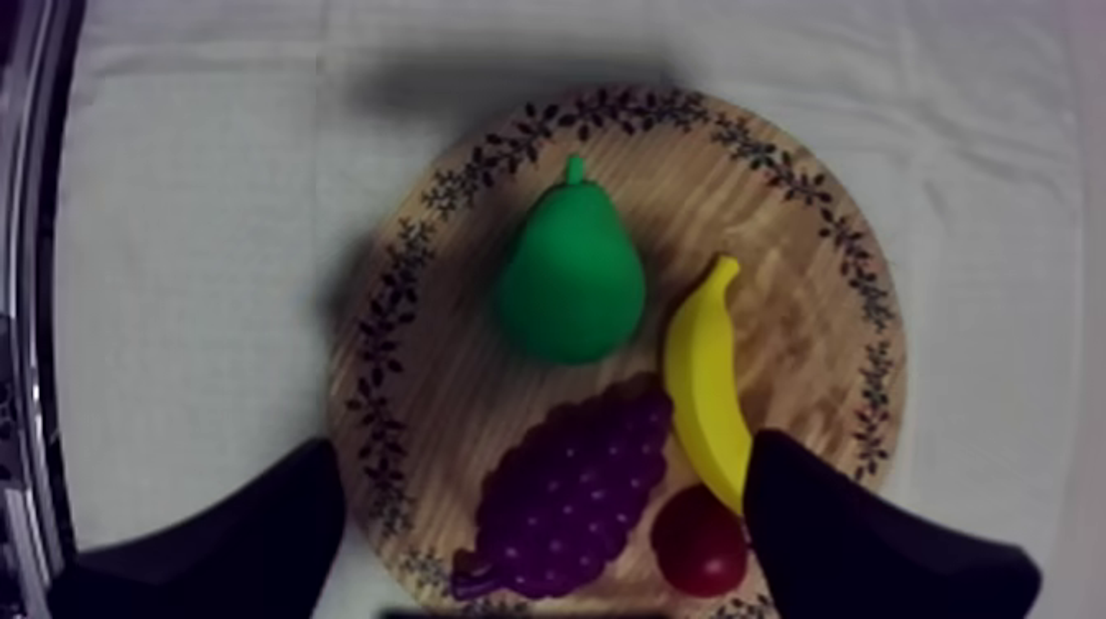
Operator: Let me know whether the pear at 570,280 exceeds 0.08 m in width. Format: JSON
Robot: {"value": false}
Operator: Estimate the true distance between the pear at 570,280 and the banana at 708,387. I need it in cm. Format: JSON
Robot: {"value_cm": 8.6}
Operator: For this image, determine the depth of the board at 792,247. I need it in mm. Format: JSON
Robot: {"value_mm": 316}
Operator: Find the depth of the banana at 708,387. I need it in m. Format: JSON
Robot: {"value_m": 0.283}
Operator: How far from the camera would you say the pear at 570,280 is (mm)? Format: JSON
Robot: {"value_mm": 246}
